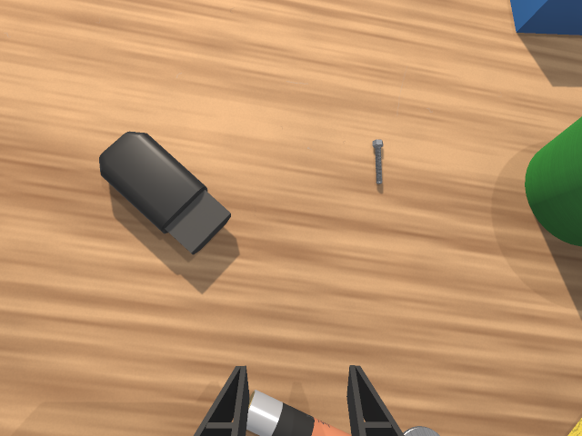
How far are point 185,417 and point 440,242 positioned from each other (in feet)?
0.449

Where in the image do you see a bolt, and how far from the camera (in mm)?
[378, 164], 191 mm

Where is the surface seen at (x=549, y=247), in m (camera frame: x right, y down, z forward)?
(0.128, 0.015, 0.195)

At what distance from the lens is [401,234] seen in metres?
0.188

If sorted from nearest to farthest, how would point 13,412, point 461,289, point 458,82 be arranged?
point 13,412
point 461,289
point 458,82

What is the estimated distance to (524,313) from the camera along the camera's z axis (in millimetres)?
186

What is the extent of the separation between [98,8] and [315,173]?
0.445ft

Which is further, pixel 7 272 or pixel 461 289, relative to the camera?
pixel 461 289

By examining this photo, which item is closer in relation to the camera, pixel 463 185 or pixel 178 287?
pixel 178 287

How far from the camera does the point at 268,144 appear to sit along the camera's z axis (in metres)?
0.190

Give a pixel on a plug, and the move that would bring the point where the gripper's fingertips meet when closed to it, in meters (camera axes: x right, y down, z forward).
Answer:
[163,190], offset (-0.055, -0.062, 0.042)

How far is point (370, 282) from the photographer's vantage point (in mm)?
181

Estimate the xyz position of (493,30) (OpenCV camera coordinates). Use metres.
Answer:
(0.113, -0.105, 0.220)

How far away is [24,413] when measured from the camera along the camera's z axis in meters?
0.154

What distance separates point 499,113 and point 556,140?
33 millimetres

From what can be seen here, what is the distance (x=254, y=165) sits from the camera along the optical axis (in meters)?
0.187

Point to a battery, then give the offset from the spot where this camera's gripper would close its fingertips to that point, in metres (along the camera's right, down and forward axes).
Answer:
(284, 420), offset (-0.005, 0.027, 0.030)

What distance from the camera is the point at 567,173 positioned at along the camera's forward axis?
0.168 m

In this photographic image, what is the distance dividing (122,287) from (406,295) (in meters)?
0.126

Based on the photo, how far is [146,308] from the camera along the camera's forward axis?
0.168 m
